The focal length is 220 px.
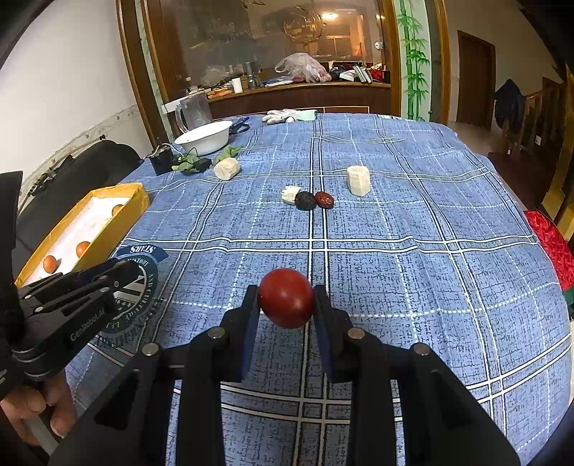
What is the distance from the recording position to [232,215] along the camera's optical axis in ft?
0.845

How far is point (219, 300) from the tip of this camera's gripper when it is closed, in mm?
74

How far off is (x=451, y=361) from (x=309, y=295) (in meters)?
0.122

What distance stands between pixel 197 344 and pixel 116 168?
127.2cm

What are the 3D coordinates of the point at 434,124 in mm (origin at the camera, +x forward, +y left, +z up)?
(408, -380, 284)

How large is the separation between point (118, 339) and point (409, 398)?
0.228m

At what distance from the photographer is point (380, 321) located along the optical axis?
14.1cm

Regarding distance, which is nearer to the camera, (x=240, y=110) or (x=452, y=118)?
(x=240, y=110)

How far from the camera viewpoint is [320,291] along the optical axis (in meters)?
0.104

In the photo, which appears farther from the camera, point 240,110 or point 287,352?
point 240,110

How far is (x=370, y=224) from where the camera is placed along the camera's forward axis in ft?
0.716

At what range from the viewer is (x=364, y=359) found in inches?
2.37

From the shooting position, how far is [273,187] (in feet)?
0.952

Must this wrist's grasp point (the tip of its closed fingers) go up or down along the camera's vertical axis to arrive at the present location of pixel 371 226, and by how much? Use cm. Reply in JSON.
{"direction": "up", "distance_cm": 4.7}

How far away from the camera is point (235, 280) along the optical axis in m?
0.189

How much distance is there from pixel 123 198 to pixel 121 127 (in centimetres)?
122.1

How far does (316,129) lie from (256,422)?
19.78 inches

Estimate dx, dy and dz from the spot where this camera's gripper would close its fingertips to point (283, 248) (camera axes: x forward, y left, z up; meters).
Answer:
(0.082, 0.002, 0.025)

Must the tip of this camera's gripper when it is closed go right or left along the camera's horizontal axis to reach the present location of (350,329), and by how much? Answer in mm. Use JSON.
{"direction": "right", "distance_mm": 24}

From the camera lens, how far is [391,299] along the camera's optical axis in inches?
6.01

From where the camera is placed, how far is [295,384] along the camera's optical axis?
11.8 centimetres

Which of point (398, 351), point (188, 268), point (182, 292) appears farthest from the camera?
point (188, 268)

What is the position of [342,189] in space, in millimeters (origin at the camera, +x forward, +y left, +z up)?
(273, -75, 60)

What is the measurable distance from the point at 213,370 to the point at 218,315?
0.113 meters

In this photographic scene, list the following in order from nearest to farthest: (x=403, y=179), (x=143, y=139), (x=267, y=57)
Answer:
(x=403, y=179)
(x=267, y=57)
(x=143, y=139)

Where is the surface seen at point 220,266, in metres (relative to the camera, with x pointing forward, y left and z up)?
(0.203, 0.061, -0.029)

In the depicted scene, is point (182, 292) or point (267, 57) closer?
point (182, 292)
